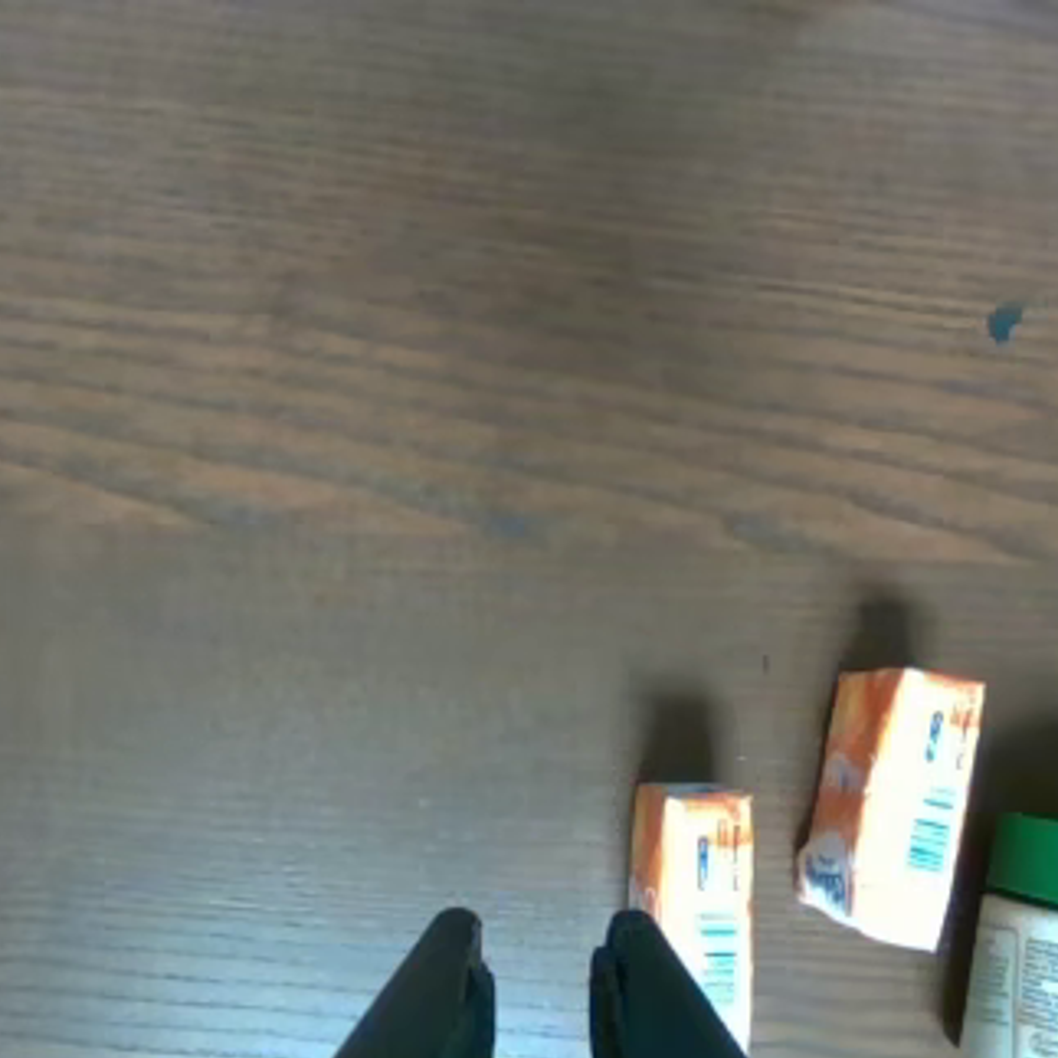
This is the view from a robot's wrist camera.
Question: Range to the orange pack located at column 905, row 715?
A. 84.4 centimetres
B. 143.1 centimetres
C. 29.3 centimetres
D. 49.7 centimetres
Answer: C

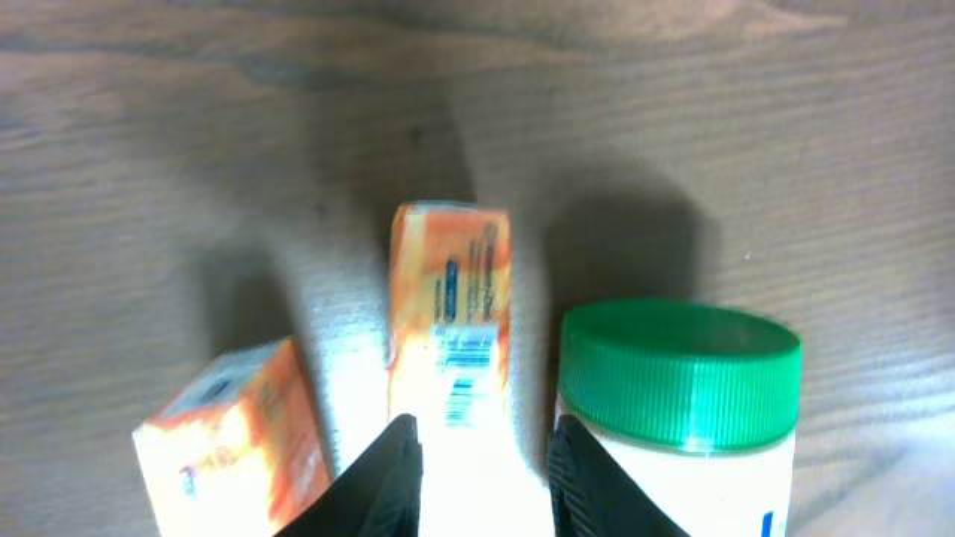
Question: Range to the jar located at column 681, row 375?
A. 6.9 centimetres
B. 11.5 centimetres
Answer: B

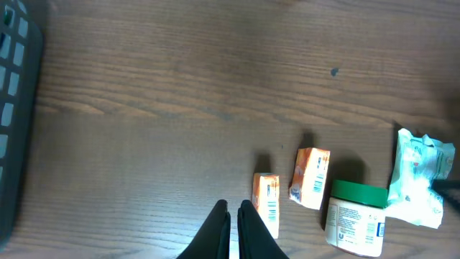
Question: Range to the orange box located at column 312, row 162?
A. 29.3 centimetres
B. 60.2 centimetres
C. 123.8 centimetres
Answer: A

